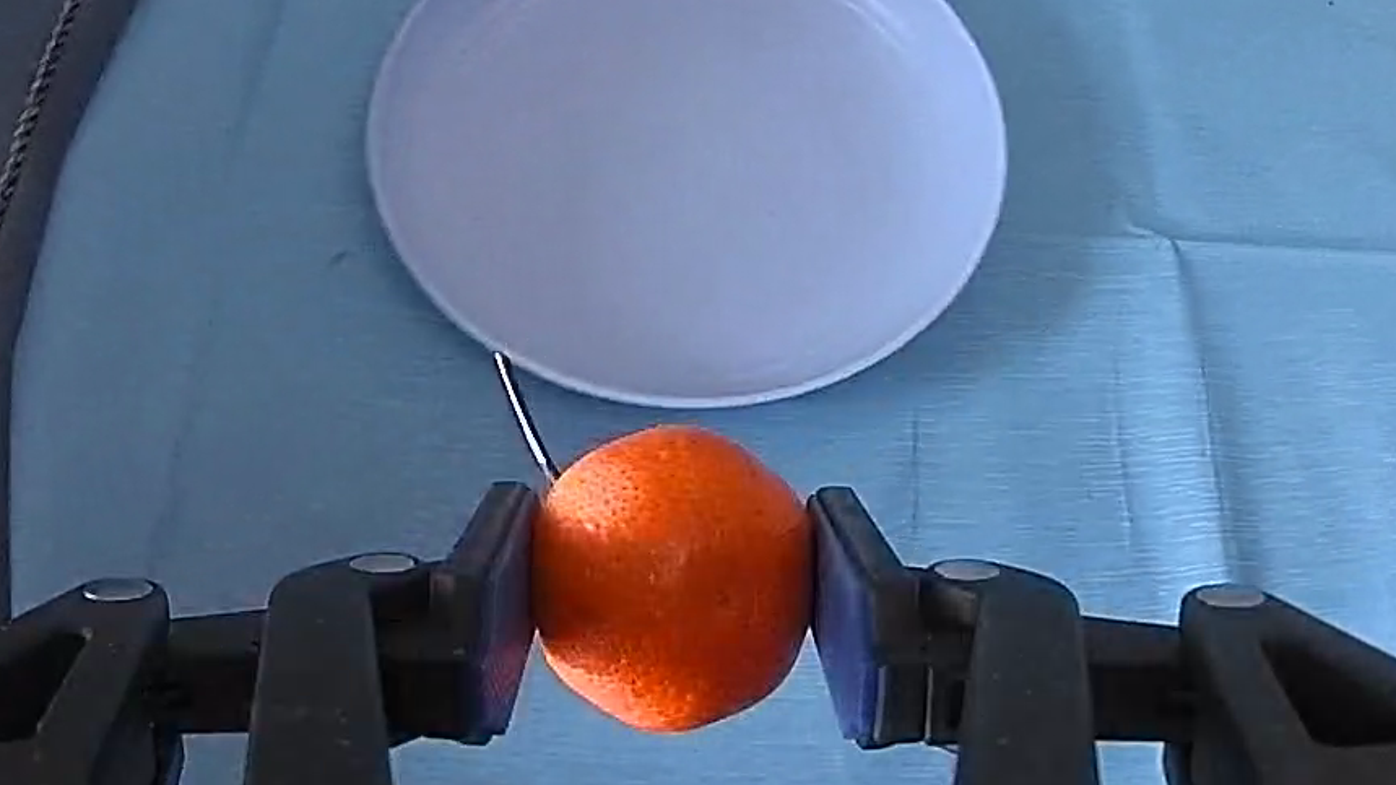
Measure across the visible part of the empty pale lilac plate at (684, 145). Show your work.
True size ≈ 20.0 cm
Edges: (364, 148), (1008, 148)
Size in pixels = 1008 − 364 = 644 px
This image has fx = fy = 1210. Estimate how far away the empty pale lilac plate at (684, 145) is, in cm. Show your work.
Distance from the camera = focal length × true size ÷ size in pixels = 1210 × 20.0 ÷ 644 = 37.6 cm
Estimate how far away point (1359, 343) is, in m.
0.359
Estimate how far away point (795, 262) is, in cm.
36.7
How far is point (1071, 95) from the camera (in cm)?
41.4
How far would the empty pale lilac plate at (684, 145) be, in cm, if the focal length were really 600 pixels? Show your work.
Distance from the camera = focal length × true size ÷ size in pixels = 600 × 20.0 ÷ 644 = 18.6 cm
